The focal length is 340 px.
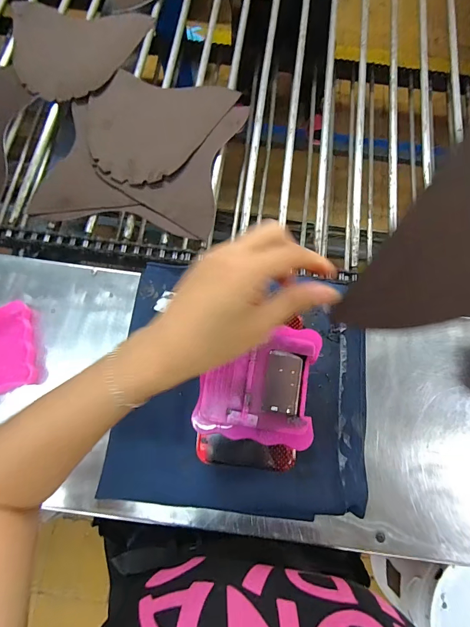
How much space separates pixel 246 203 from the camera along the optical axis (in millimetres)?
526

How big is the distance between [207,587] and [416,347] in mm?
374

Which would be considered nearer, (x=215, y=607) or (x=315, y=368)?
(x=215, y=607)

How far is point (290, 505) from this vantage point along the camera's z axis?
0.390 metres

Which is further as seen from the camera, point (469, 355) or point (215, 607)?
point (469, 355)

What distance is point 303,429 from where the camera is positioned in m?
0.298

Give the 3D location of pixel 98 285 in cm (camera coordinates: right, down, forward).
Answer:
(-18.8, -3.9, 46.9)

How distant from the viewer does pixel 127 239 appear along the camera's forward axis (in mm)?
509

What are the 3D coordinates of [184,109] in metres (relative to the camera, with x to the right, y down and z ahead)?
(-0.084, -0.341, 0.563)

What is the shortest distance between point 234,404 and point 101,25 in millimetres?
727

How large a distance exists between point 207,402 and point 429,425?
304mm

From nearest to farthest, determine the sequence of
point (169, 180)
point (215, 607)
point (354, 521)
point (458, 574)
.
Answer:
point (215, 607), point (354, 521), point (169, 180), point (458, 574)

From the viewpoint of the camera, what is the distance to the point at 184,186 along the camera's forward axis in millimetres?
527

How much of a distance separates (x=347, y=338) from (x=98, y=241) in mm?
385

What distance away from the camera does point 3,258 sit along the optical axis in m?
0.476

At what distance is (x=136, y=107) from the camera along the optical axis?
0.563 metres

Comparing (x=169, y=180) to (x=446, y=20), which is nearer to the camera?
(x=169, y=180)

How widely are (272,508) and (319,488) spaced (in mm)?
59

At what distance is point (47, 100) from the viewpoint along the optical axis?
0.563 meters

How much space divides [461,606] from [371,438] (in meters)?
0.618

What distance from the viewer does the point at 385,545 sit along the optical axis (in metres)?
0.390

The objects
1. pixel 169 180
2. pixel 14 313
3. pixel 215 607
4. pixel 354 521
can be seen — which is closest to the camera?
pixel 215 607

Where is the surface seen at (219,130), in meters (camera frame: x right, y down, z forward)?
(-0.026, -0.304, 0.557)
